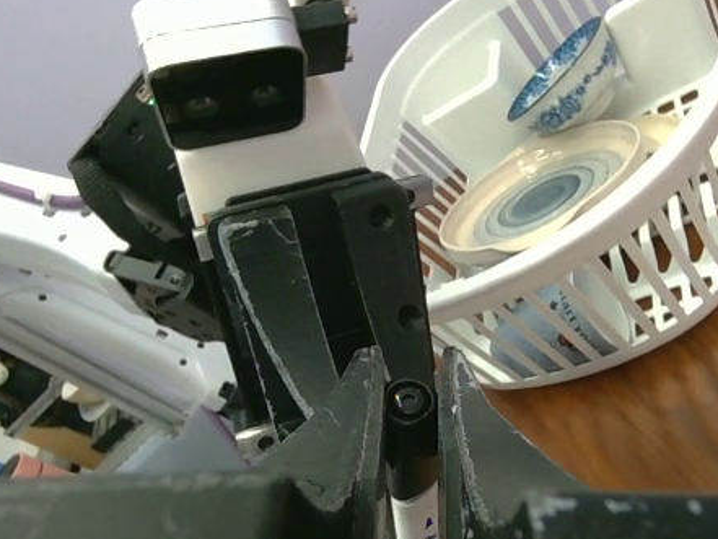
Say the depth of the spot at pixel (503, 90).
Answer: 62.7 cm.
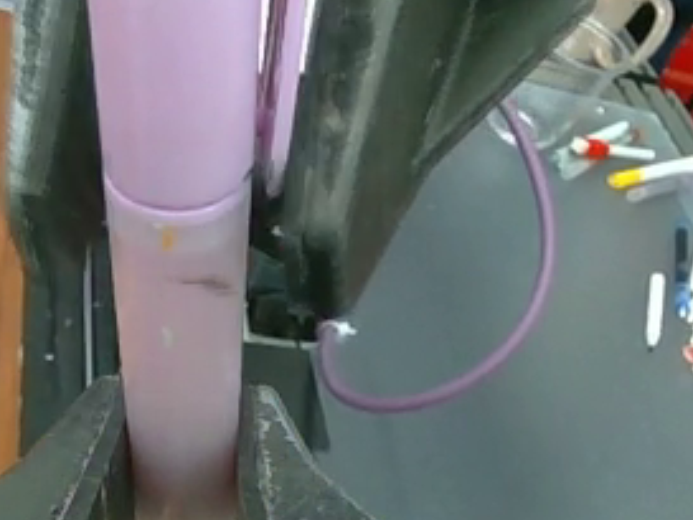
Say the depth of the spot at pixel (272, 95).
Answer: 9.5 cm.
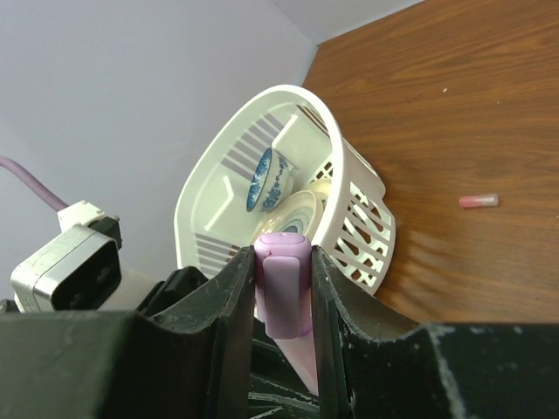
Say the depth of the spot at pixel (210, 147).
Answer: 64.3 cm.
